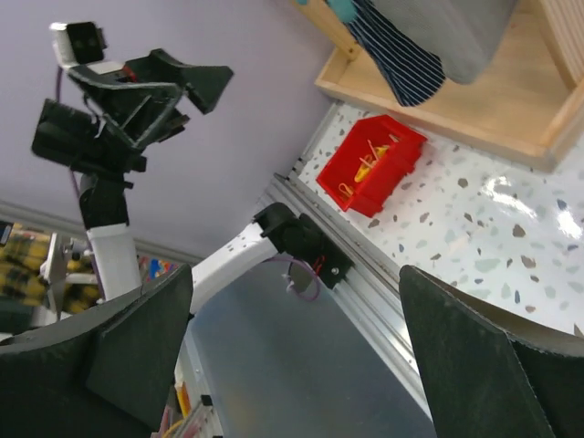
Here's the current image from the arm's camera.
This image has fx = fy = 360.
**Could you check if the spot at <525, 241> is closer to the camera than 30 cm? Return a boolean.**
false

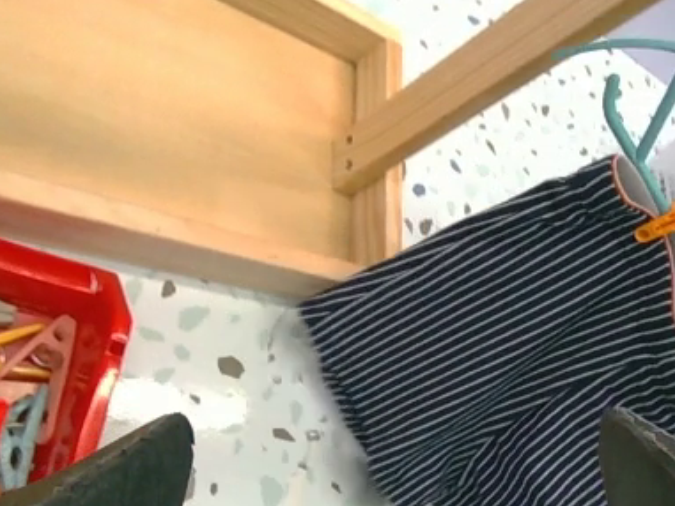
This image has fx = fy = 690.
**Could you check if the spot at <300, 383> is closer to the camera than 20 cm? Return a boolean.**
false

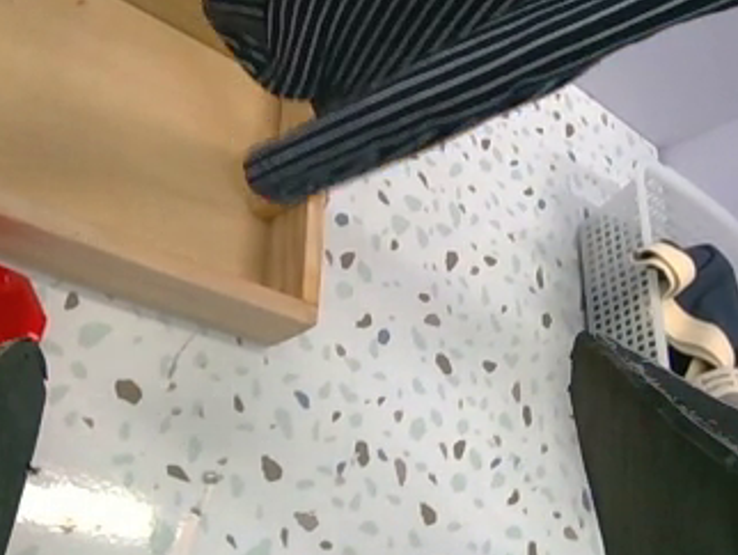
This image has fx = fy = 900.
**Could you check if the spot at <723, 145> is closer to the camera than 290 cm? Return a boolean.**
true

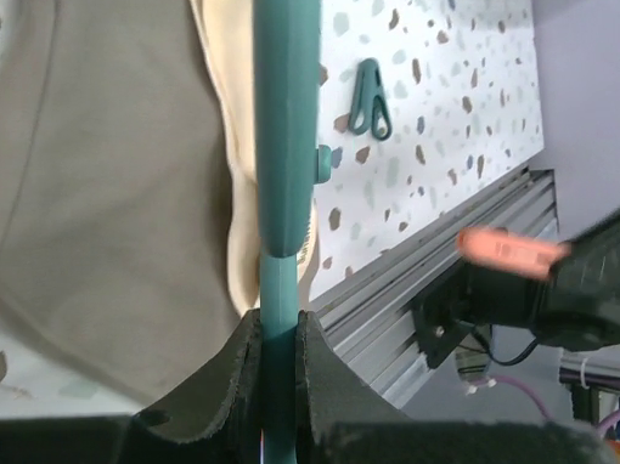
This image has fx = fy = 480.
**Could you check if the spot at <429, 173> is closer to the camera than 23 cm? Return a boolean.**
false

